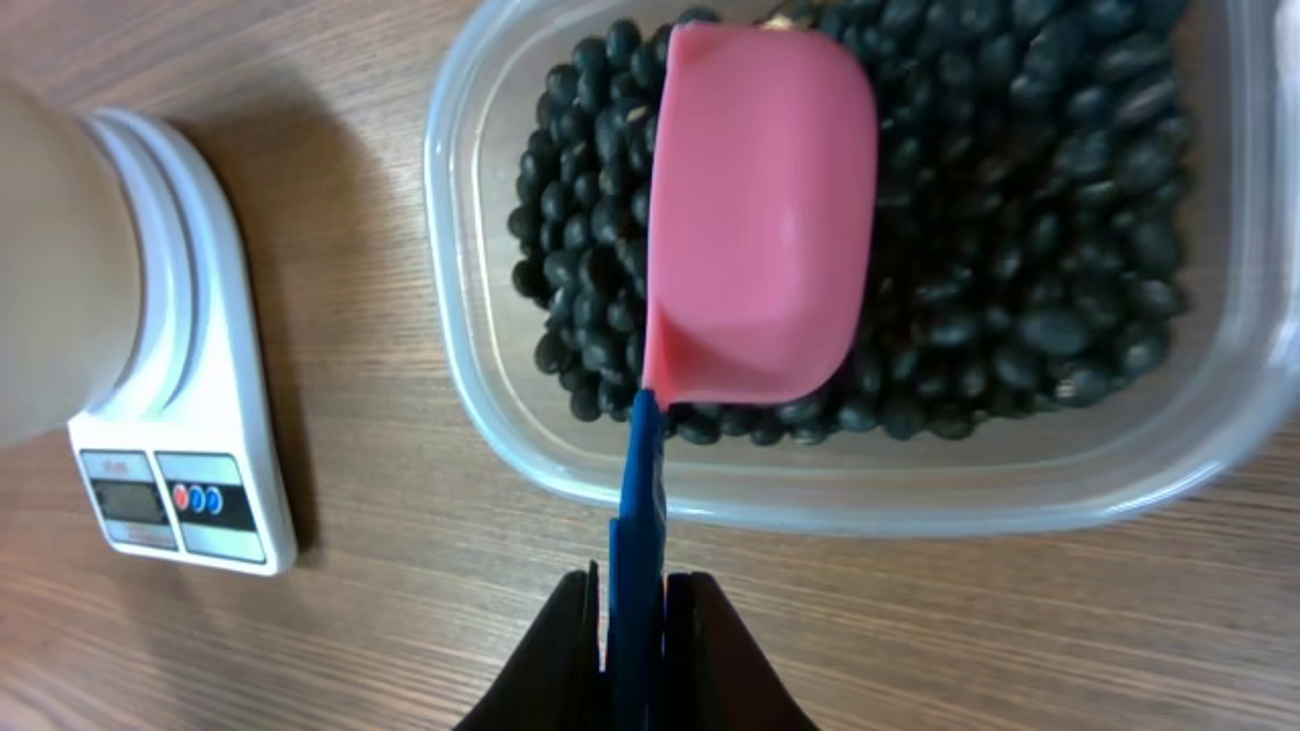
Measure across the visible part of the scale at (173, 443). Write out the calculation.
Physical size ≈ 21.7 cm
Opposite edges: (113, 110), (196, 563)
Size in the image = √((196 - 113)² + (563 - 110)²) = 461 px
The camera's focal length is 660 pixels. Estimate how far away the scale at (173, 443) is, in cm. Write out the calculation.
Distance = focal length × physical size / size in the image = 660 × 21.7 / 461 = 31.1 cm
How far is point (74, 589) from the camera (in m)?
0.432
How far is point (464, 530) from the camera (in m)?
0.268
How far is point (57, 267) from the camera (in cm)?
23.2
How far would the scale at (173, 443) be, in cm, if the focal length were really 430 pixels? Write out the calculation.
Distance = focal length × physical size / size in the image = 430 × 21.7 / 461 = 20.2 cm
